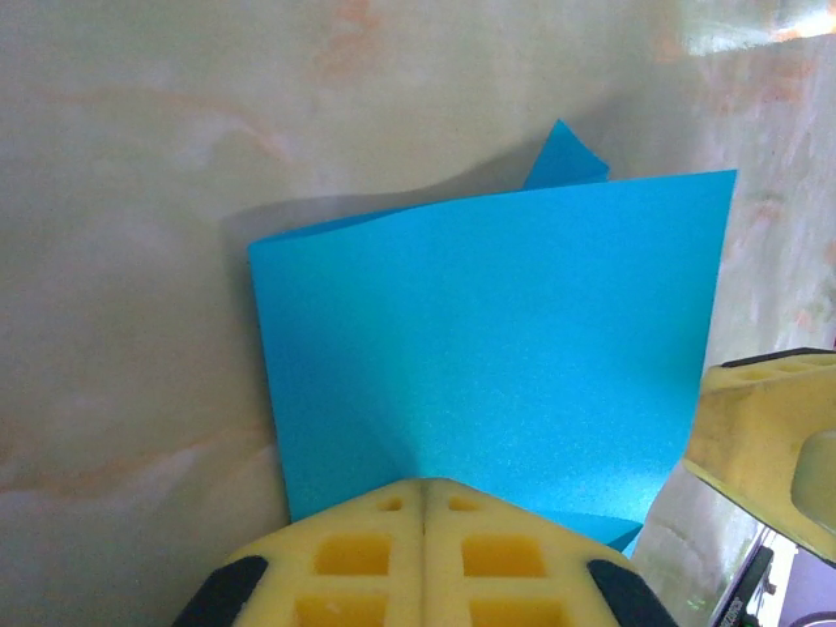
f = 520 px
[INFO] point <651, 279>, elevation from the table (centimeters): 1.6
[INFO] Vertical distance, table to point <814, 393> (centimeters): 4.3
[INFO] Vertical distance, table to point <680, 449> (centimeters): 2.3
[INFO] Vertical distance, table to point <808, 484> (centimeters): 5.0
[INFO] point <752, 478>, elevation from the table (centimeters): 3.7
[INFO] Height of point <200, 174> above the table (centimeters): 0.0
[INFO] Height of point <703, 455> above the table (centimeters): 2.7
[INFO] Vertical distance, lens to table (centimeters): 6.0
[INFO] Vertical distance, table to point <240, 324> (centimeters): 0.0
